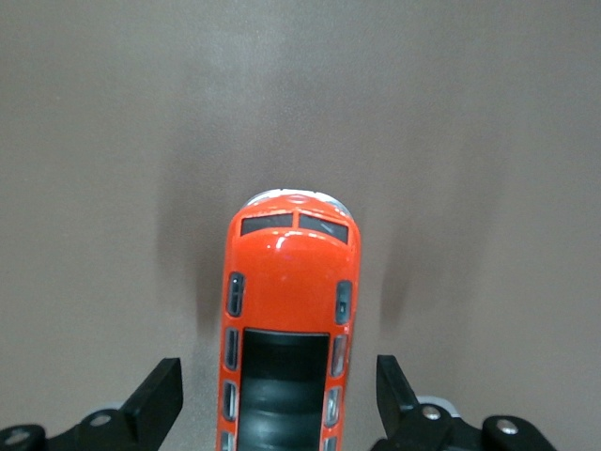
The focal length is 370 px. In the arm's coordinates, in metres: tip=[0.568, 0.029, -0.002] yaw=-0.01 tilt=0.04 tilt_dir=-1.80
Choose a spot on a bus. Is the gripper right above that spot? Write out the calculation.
Bus: at (291, 282)
Spot straight below the gripper: (280, 367)
Error right in the image ≈ 0.008 m
Error up in the image ≈ 0.052 m
Image right, in the arm's axes = (cos(yaw), sin(yaw)) = (cos(-0.01), sin(-0.01)) = (1.000, -0.010)
Image up, in the arm's axes = (-sin(yaw), cos(yaw)) = (0.010, 1.000)
Move = error right × image right + error up × image up = 0.008 × (1.000, -0.010) + 0.052 × (0.010, 1.000) = (0.009, 0.052) m
Goal = tip + move = (0.568, 0.029) + (0.009, 0.052) = (0.577, 0.081) m
Distance to move = √(0.009² + 0.052²) = 0.053 m
Lined up (within 0.02 m)? 0.053 ≥ 0.02, so no
